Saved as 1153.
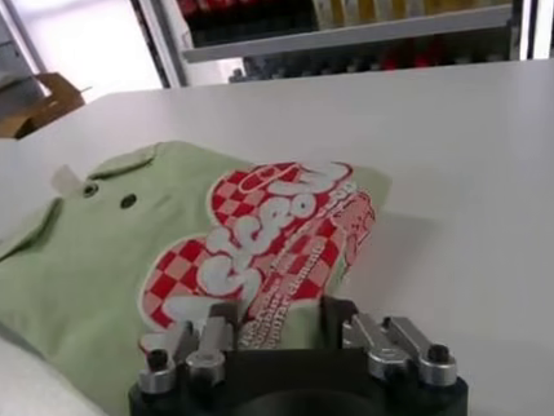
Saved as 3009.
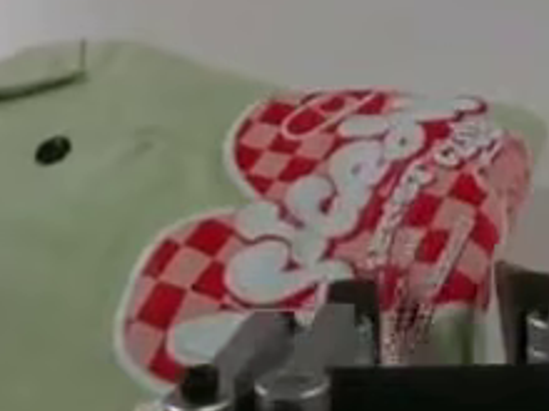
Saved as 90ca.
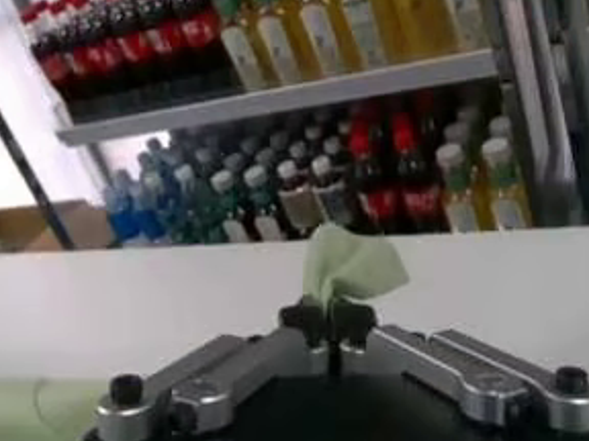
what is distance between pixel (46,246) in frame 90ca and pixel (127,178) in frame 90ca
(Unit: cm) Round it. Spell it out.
One hundred centimetres.
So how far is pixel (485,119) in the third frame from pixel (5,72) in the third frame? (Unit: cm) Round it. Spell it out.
One hundred eighty-five centimetres.
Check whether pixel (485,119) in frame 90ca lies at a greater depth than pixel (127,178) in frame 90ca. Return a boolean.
False
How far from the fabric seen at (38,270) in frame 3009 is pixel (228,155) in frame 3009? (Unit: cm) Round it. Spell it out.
Seven centimetres.
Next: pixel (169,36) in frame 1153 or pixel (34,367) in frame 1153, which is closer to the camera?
Pixel (34,367) in frame 1153.
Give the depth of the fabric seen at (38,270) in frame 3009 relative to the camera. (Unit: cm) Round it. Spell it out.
Twenty-eight centimetres.
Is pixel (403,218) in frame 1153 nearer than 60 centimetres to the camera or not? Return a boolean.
True
